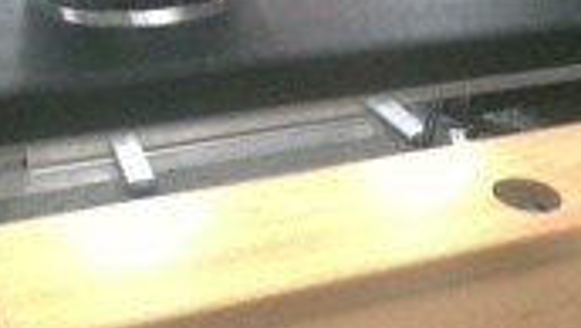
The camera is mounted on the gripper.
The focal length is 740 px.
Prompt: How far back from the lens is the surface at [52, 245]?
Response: 45.6 centimetres

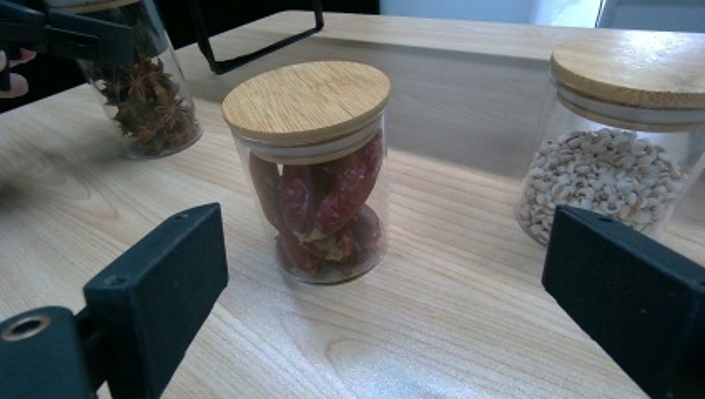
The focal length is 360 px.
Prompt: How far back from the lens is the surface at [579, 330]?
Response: 15.9 centimetres

